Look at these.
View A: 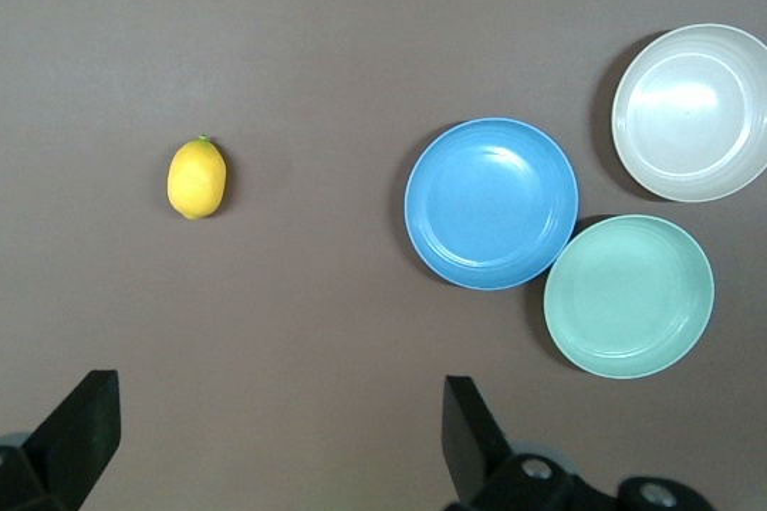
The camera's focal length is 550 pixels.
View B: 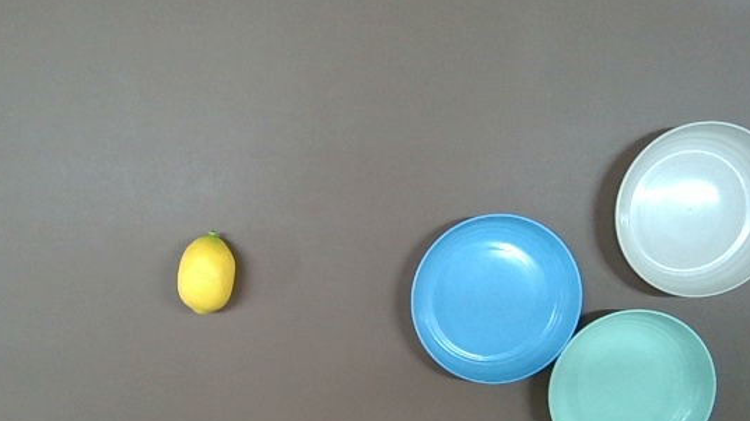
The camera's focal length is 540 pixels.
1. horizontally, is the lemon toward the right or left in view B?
left
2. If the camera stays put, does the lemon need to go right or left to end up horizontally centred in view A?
right
